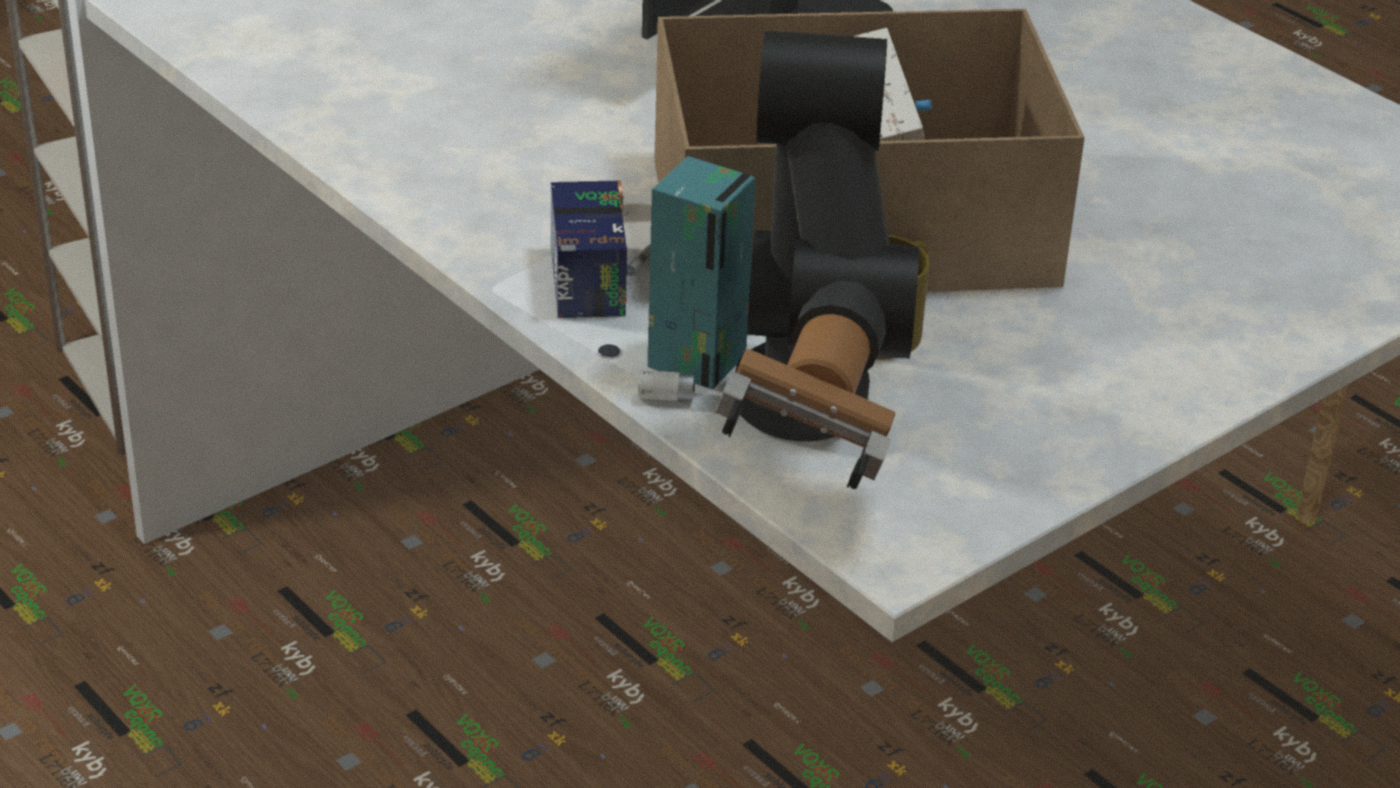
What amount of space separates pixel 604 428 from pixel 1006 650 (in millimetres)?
702

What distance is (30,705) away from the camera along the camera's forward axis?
3124 mm

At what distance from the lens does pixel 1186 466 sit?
2.278 metres

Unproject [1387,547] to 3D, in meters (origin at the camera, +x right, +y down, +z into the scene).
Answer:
(0.946, 0.211, 3.460)

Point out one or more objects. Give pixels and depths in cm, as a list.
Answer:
- battery [666,385]: 228.8 cm

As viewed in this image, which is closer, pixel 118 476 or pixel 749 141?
pixel 749 141

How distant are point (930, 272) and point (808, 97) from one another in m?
0.448

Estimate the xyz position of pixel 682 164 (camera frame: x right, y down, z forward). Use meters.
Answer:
(-0.016, -0.207, 2.264)

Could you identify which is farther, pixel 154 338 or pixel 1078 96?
pixel 154 338

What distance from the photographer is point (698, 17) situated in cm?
254.6

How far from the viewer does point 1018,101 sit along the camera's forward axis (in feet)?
8.577

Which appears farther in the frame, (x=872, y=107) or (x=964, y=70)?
(x=964, y=70)

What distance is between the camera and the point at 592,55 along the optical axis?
282.6cm

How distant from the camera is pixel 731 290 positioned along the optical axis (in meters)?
2.284

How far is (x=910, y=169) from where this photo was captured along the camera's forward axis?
7.798 ft

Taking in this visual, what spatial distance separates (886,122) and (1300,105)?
623 mm

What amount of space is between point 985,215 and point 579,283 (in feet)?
1.298

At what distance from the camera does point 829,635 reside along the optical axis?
10.752 ft
